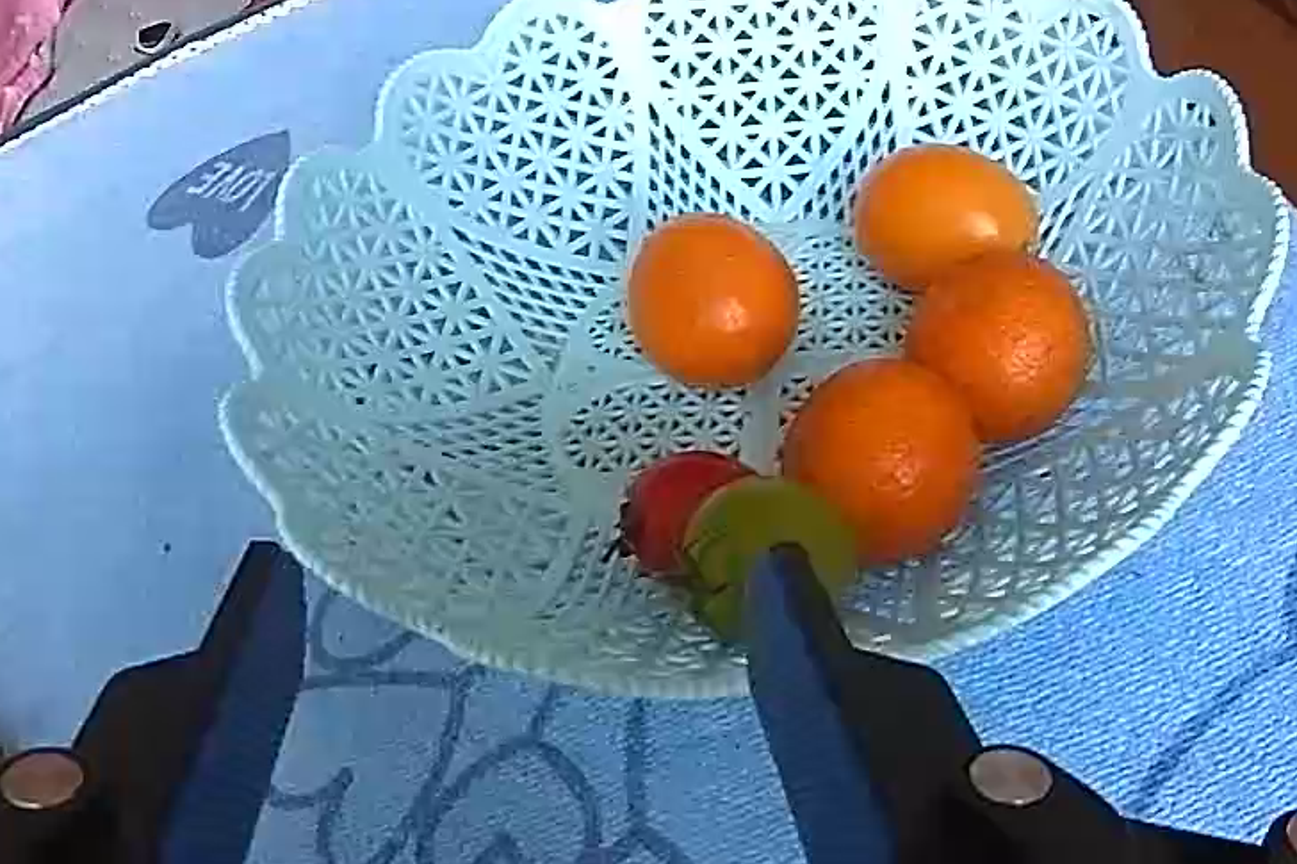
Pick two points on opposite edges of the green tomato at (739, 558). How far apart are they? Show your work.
Real size ≈ 2.8 cm
Endpoints: (684, 581), (840, 516)
Apparent size = √((840 - 684)² + (581 - 516)²) = 169 px
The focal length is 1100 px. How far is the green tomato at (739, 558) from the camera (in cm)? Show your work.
Distance = focal length · real size / apparent size = 1100 · 2.8 / 169 = 18.2 cm
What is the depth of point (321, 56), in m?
0.460
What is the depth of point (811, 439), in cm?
19.1
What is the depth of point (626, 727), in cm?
19.3
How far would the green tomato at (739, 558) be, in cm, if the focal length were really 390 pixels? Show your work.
Distance = focal length · real size / apparent size = 390 · 2.8 / 169 = 6.5 cm
